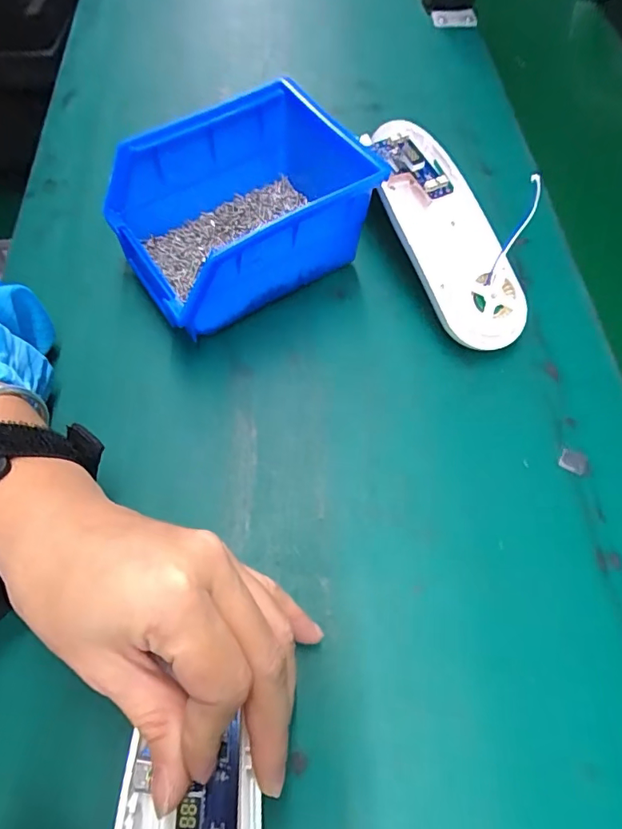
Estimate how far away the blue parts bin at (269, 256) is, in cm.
30.6
